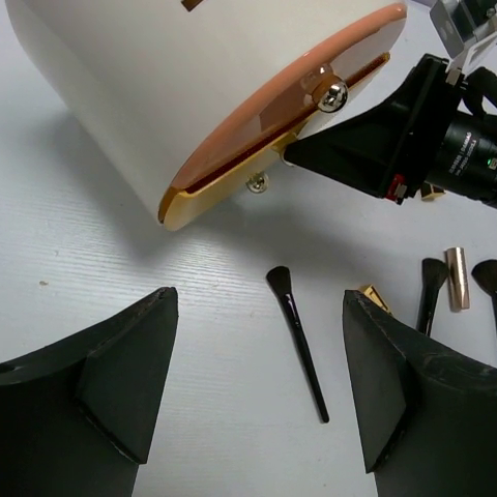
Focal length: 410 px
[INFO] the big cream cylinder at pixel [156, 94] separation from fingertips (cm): 14.0
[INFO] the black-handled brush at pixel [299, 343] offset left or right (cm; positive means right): 3.3
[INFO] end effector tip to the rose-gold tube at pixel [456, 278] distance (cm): 44.4
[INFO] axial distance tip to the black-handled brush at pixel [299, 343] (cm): 11.8
